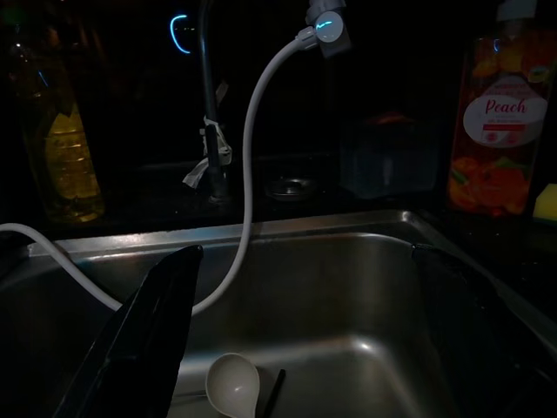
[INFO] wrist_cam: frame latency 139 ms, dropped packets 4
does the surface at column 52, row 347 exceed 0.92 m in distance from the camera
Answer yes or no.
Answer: no
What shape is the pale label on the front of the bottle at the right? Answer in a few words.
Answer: Roughly oval
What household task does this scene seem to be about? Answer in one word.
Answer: Dishwashing
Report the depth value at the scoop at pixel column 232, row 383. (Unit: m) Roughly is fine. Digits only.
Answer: 0.47
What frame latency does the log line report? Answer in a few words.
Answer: 139 ms
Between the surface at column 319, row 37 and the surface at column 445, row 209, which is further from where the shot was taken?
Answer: surface at column 445, row 209
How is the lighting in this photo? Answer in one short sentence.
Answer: The photo is very dark, with only dim light on the scene.
